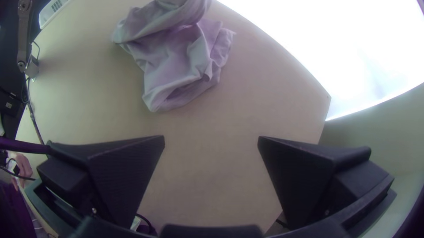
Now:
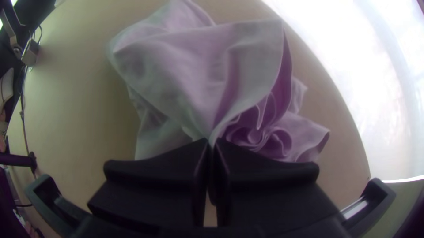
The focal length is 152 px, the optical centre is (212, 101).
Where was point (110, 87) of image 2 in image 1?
[118, 61]
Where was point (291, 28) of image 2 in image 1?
[227, 6]
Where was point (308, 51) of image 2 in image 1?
[242, 17]
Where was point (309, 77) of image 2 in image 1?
[243, 32]
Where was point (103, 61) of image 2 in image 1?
[109, 49]
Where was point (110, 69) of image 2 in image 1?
[116, 52]
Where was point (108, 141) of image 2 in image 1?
[123, 92]
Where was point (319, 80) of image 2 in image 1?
[252, 32]
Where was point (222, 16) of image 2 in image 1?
hidden
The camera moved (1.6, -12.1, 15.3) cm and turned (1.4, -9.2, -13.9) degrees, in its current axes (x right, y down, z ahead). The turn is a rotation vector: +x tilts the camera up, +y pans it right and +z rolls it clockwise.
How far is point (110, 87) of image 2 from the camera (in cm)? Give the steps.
Same point in image 1: (118, 61)
Lens distortion: too large to triangulate
Depth by eye: about 21.8 cm
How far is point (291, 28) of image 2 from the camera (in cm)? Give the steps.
Same point in image 1: (227, 6)
Lens distortion: too large to triangulate
Depth by eye: about 29.9 cm
